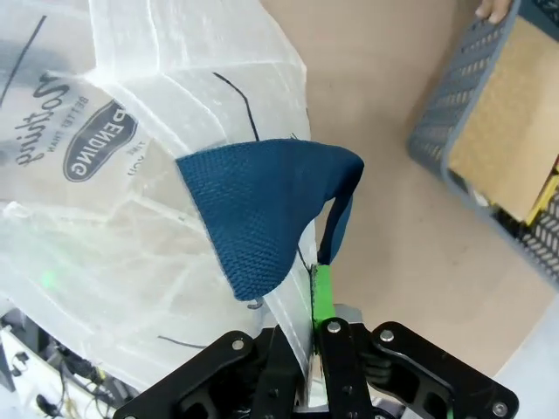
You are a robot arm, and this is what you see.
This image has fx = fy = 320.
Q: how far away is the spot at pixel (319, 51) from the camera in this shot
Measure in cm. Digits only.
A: 37.3
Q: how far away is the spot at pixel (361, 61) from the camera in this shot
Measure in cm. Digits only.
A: 36.3
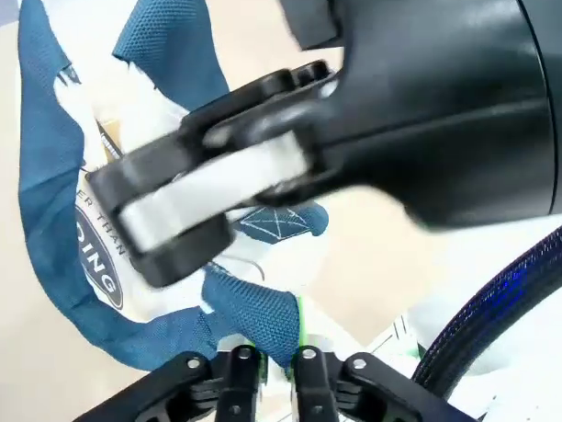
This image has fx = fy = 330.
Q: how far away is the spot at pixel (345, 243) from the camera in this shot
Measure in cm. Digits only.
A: 50.5
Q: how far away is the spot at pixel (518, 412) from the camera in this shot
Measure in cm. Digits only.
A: 37.2
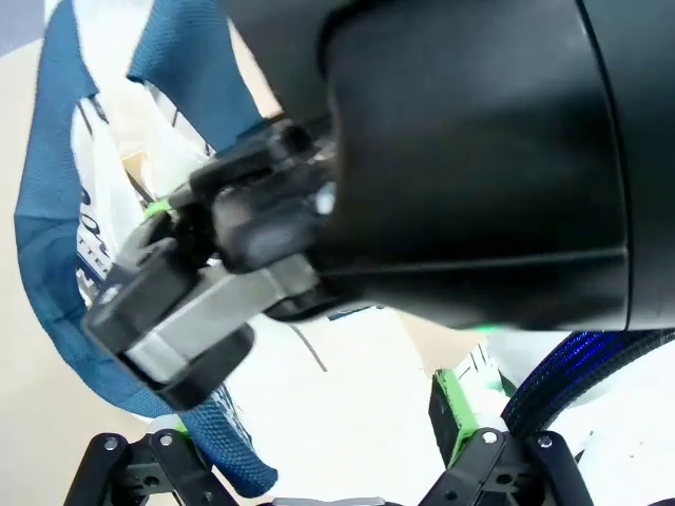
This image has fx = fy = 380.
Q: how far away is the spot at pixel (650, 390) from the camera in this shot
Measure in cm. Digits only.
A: 43.6
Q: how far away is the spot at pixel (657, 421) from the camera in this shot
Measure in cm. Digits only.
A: 39.3
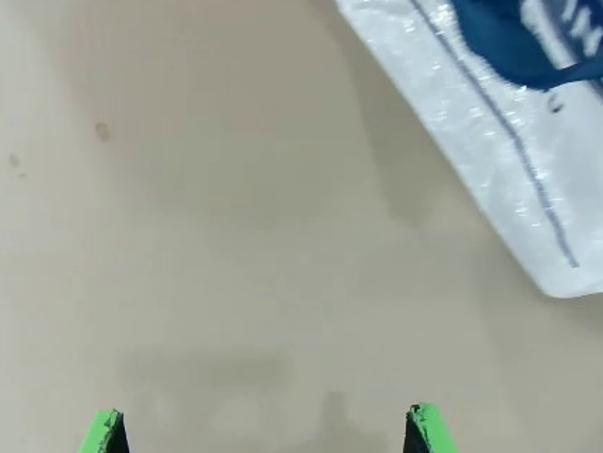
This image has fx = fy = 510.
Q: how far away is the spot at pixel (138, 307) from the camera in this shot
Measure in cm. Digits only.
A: 28.5
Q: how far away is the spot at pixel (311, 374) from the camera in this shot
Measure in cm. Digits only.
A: 28.0
